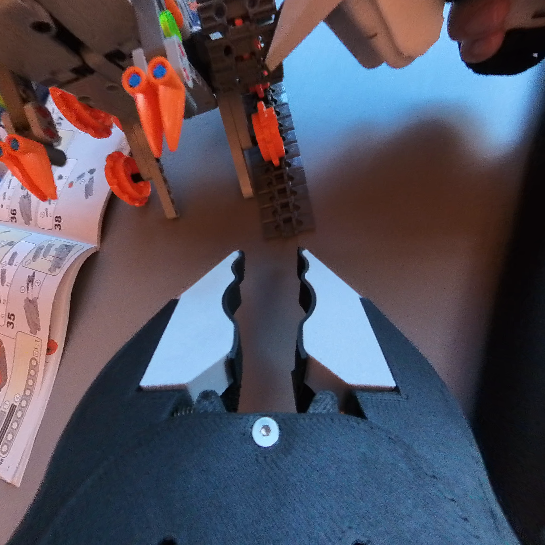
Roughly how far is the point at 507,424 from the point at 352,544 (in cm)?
13.2

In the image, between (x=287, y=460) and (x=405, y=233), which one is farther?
(x=405, y=233)

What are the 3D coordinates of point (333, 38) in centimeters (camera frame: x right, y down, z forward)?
(5.2, -20.0, 19.6)

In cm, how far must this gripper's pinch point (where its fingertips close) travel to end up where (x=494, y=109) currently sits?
18.5

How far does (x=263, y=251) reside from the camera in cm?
17.0

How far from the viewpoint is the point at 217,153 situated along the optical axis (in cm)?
19.3

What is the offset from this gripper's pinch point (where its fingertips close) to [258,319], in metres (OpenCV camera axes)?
(-0.009, 0.047, 0.008)

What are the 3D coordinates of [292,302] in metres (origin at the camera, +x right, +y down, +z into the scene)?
(0.014, 0.021, 0.159)

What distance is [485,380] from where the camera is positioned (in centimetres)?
12.7

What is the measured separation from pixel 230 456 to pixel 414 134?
0.706 ft

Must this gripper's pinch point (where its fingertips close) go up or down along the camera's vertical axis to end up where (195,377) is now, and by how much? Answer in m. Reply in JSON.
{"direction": "down", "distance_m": 0.044}

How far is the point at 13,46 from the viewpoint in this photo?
7.6 cm

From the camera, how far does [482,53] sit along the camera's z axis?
0.13m

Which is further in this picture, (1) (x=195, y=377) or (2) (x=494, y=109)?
(2) (x=494, y=109)

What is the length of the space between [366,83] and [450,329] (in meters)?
0.19

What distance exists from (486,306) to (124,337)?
0.810 feet

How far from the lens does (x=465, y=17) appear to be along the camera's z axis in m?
0.12

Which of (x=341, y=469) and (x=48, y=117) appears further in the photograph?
(x=48, y=117)

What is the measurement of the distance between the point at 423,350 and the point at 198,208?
18.8 cm

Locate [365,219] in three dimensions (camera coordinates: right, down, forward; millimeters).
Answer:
(66, -38, 161)

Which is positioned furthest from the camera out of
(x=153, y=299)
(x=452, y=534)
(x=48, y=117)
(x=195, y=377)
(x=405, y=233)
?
(x=153, y=299)

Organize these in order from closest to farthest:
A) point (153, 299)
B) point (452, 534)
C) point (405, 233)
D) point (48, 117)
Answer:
point (452, 534), point (48, 117), point (405, 233), point (153, 299)

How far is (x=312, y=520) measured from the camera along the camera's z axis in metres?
0.04

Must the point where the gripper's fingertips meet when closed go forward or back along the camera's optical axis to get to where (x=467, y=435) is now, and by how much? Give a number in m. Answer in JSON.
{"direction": "back", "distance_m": 0.100}

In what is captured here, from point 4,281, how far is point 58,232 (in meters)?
0.05

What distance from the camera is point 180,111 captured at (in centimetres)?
7.1

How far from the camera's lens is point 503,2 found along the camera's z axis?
0.361 feet
